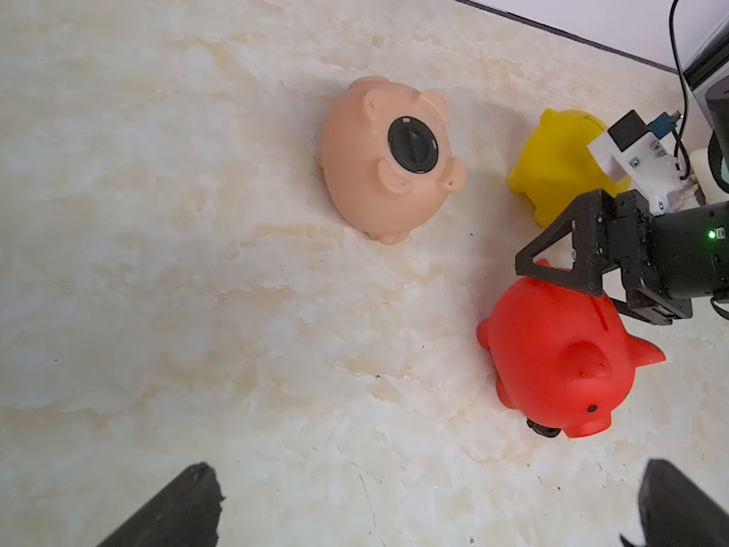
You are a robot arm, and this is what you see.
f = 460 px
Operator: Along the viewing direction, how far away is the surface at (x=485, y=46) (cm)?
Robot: Approximately 57.0 centimeters.
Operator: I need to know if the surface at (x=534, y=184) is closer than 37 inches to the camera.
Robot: Yes.
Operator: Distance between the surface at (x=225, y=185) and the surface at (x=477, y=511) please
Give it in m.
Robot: Approximately 0.303 meters.
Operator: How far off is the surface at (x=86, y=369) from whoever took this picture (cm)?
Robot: Approximately 30.7 centimeters.
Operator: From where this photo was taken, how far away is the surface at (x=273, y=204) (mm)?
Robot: Approximately 386 millimeters.
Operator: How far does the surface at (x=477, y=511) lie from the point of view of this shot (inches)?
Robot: Approximately 13.6 inches.
